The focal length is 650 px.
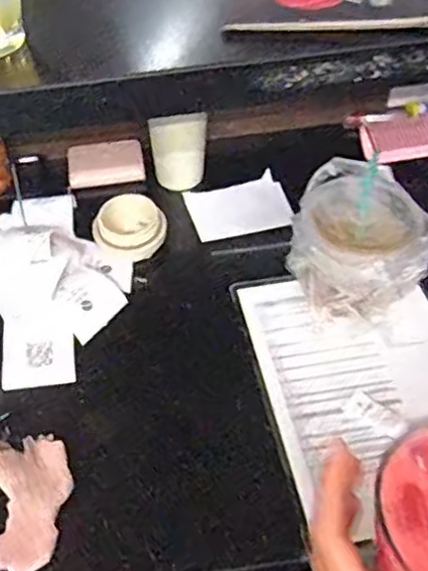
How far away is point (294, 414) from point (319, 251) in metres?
0.168

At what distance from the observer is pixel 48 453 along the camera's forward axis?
24.05 inches

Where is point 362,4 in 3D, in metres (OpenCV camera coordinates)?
(0.138, -0.261, 0.598)

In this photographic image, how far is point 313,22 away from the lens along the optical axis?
58.3 cm

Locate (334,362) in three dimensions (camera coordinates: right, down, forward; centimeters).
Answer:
(12.8, 8.2, 72.5)

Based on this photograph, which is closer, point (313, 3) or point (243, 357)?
point (313, 3)

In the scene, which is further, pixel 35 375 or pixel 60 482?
pixel 35 375

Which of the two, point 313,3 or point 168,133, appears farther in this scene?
point 168,133

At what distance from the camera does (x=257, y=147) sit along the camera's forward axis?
2.953 ft

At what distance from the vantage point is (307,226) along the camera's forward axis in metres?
0.662

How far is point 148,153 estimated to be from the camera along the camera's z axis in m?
0.913

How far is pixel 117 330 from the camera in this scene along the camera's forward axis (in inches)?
29.83

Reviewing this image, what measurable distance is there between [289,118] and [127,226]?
0.290 metres

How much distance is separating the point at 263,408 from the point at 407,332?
0.185 meters

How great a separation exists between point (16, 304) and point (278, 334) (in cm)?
30.3

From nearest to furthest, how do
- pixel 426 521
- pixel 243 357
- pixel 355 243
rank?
pixel 426 521, pixel 355 243, pixel 243 357

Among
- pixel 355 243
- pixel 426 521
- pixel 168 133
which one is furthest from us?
pixel 168 133

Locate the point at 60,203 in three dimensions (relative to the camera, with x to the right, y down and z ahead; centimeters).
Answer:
(-20.2, -10.8, 83.1)

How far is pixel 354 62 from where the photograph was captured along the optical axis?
0.585 m

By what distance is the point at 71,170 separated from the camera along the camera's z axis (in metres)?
0.901

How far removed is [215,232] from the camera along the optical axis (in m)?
0.857

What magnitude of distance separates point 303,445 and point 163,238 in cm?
30.3

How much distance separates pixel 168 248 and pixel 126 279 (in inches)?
3.00
